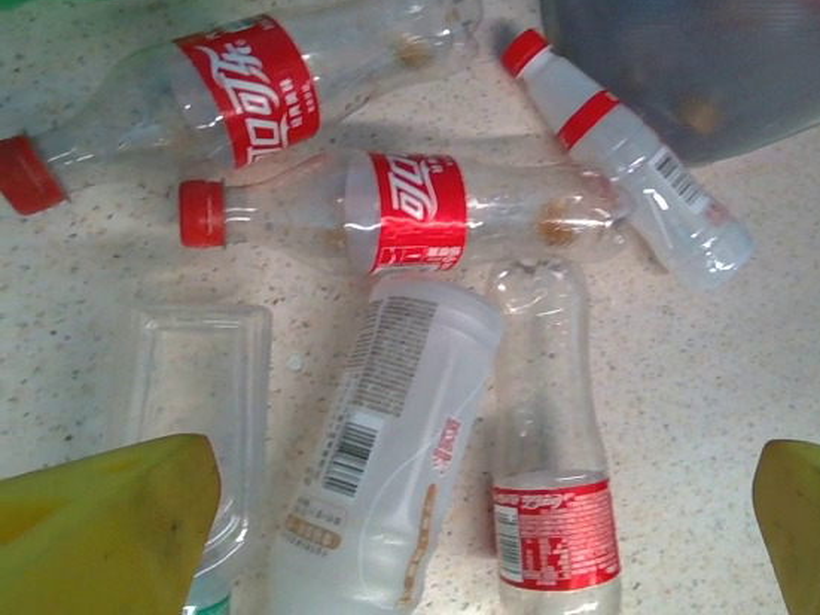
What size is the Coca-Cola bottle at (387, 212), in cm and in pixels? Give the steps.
Actual size ≈ 23.1 cm
Edges: (180, 212), (622, 212)
Apparent size = 622 − 180 = 442 px
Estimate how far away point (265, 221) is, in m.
0.259
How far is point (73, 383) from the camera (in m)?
0.248
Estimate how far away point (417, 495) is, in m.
0.240
